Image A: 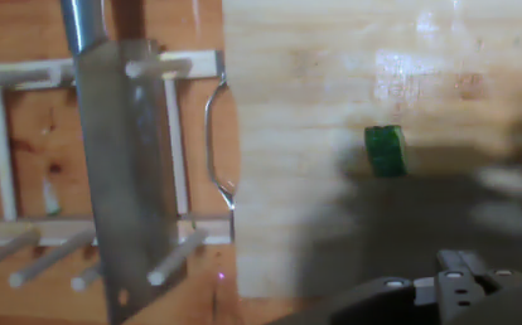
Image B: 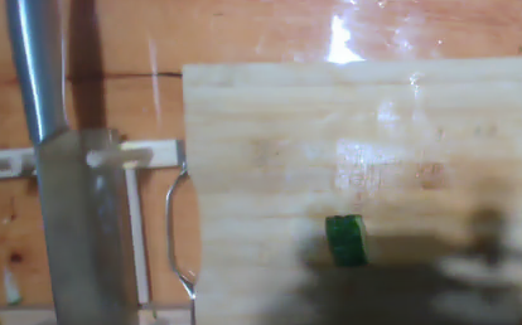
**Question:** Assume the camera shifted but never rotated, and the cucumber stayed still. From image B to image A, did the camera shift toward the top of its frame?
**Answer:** no

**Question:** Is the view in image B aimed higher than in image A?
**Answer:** yes

